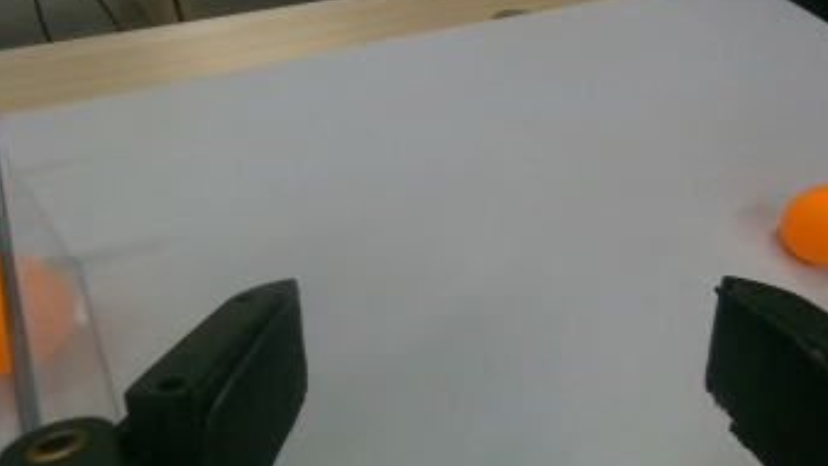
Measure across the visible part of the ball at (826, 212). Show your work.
Physical size ≈ 4.0 cm
Edge pixels: (826, 184), (826, 264)
Apparent size = 264 − 184 = 80 px
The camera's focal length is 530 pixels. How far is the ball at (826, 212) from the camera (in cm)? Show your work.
Depth = focal length × physical size ÷ apparent size = 530 × 4.0 ÷ 80 = 26.5 cm
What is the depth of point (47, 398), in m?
0.182
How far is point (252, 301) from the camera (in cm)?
7.9
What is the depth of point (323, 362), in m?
0.205
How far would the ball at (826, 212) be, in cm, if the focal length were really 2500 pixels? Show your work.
Depth = focal length × physical size ÷ apparent size = 2500 × 4.0 ÷ 80 = 125.0 cm
